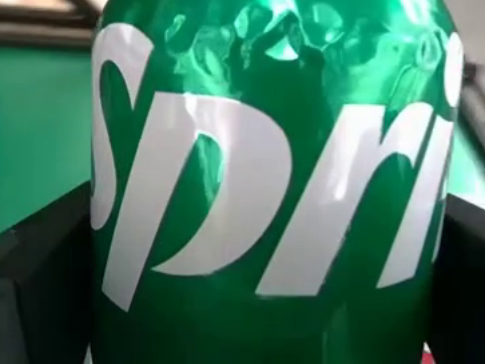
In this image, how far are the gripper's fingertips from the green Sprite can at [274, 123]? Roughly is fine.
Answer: 6 cm
